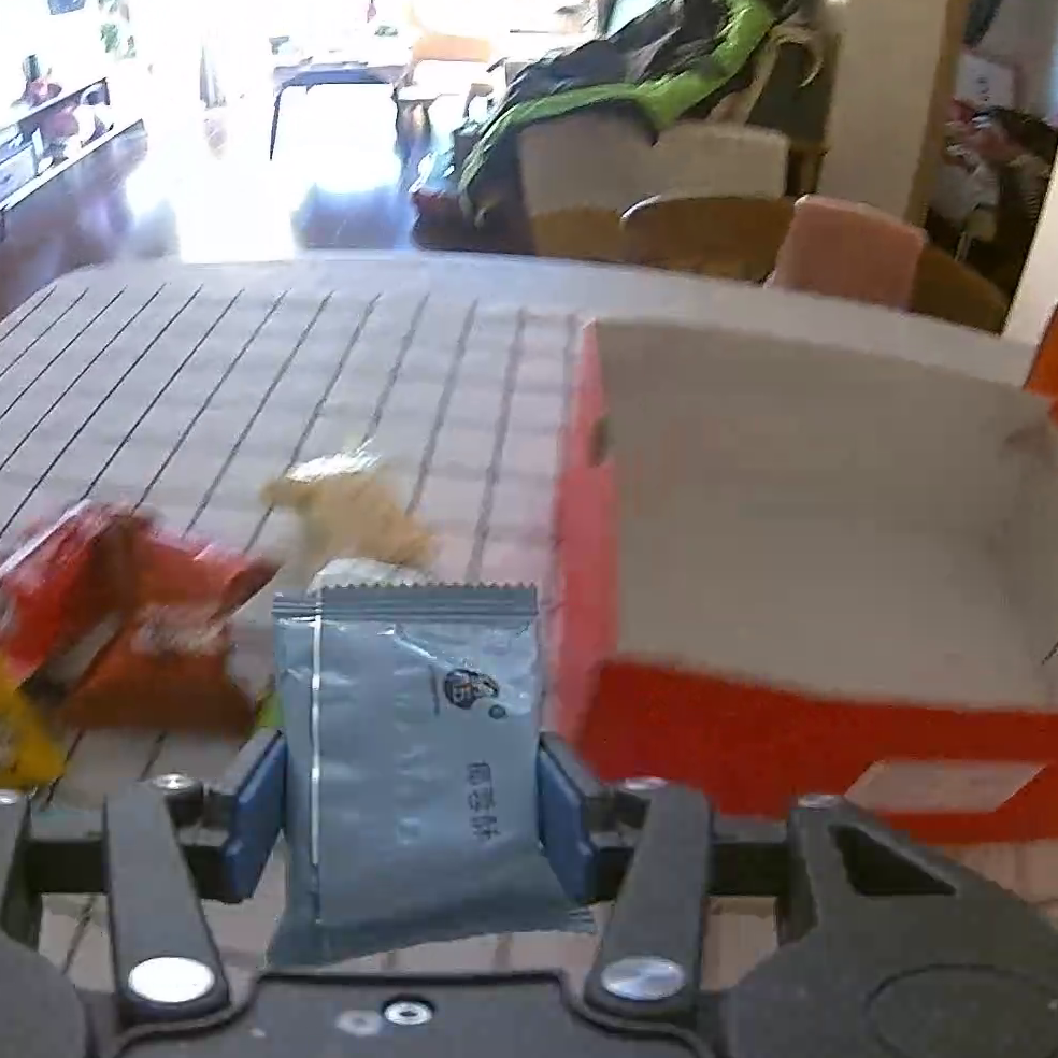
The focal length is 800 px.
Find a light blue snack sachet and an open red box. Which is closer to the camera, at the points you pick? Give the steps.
Light blue snack sachet: at (418, 757), depth ≈ 12.1 cm
Open red box: at (859, 746), depth ≈ 21.6 cm
Depths: 12.1 < 21.6
Closer to the camera: light blue snack sachet
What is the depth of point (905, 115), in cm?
158.1
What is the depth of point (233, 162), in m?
3.382
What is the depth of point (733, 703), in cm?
21.2
